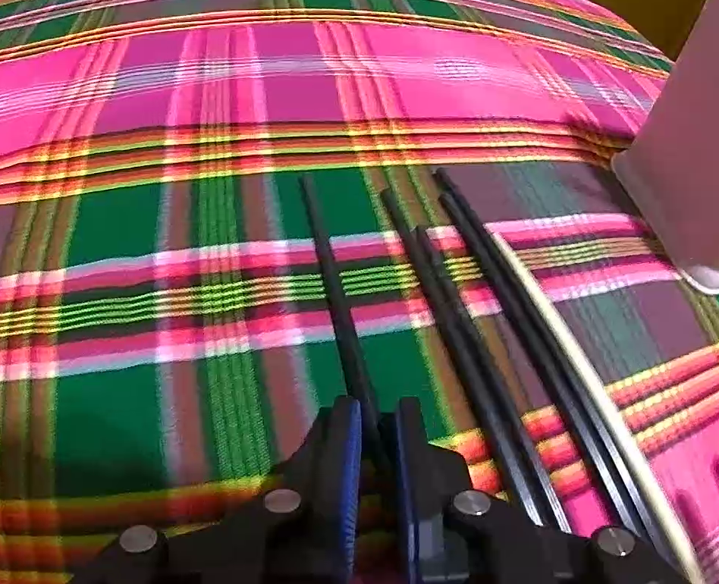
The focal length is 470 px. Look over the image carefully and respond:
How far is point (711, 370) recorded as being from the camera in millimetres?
158

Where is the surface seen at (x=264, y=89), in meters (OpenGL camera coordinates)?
(-0.046, 0.097, -0.206)

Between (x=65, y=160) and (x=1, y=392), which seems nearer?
(x=1, y=392)

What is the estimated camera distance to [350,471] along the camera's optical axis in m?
0.091

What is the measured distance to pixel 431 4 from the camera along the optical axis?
1.018 ft

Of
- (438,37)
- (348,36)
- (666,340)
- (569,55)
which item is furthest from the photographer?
(569,55)

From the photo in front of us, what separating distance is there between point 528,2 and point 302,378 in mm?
463

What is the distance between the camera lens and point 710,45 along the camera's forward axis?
148mm

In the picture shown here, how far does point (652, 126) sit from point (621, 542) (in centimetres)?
22.1

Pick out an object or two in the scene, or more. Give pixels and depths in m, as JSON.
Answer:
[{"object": "plaid tablecloth", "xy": [83, 231], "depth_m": 0.146}, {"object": "pale wooden chopstick", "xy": [560, 322], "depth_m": 0.157}]

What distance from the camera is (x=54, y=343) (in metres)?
0.123

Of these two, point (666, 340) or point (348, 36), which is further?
point (348, 36)

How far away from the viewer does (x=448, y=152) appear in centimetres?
20.2

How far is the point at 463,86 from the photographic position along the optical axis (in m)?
0.238

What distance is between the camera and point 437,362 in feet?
0.470

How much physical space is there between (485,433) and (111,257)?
13.4 cm

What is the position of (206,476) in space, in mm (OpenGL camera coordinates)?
(-41, -49, -112)
